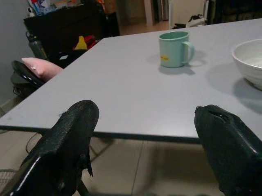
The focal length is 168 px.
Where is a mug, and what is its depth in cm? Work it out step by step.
Location: (175, 49)
Edges: (159, 50), (194, 48)
Size in the image = √((194 - 159)² + (50 - 48)²) = 35 px
Real size ≈ 8.5 cm
Depth = focal length × real size / size in the image = 168 × 8.5 / 35 = 40.8 cm
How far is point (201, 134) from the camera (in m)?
0.091
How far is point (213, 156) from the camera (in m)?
0.081
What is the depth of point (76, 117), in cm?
7.3
